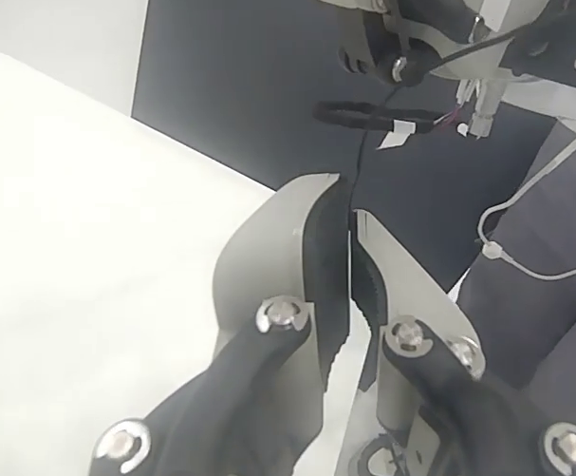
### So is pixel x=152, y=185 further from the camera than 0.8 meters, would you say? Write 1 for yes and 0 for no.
0

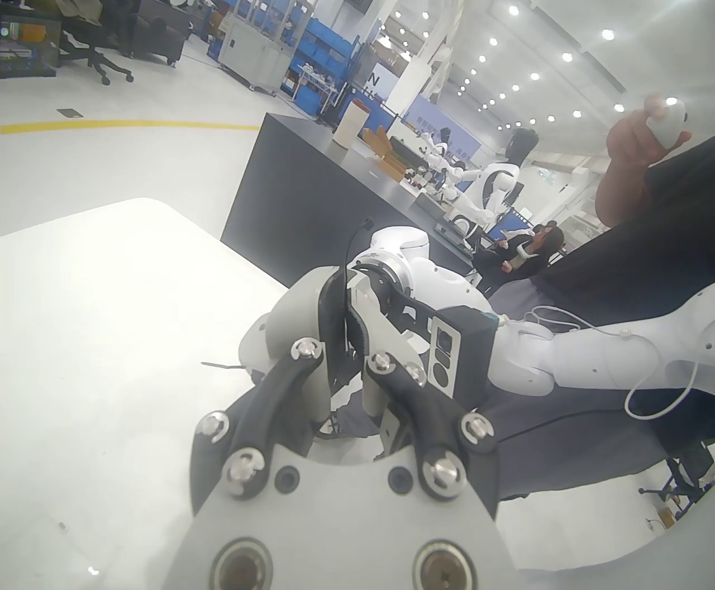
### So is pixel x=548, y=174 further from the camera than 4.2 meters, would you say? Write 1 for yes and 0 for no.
1

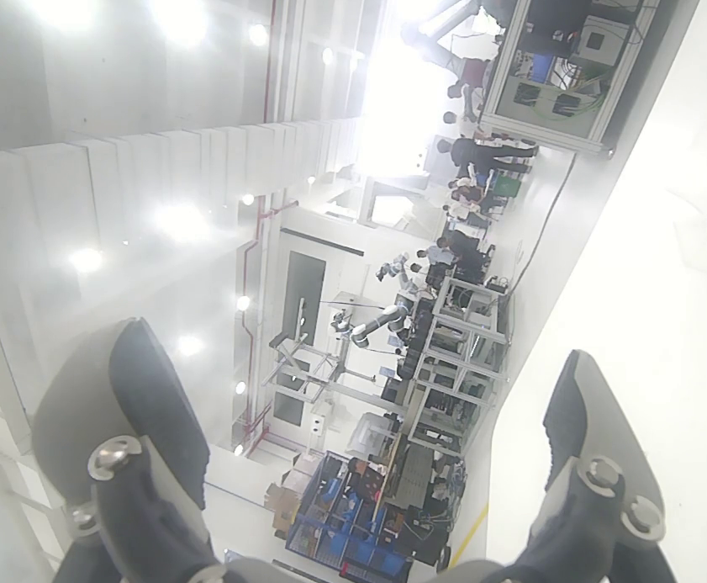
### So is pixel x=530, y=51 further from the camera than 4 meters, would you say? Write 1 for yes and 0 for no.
0

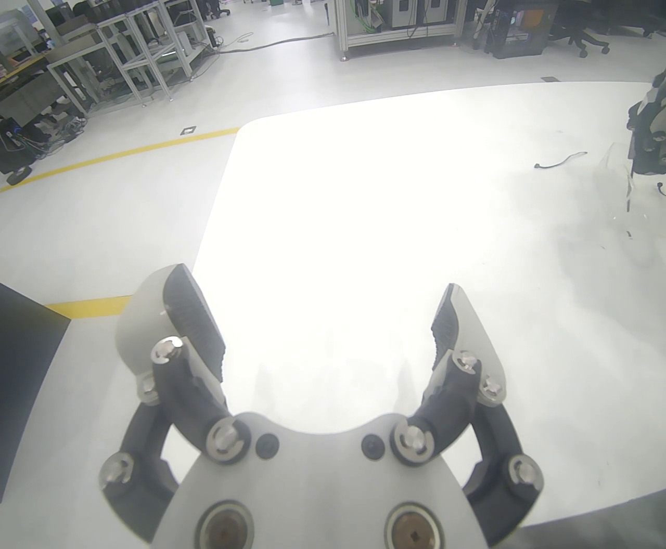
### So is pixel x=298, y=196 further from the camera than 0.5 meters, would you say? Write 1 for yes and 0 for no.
0

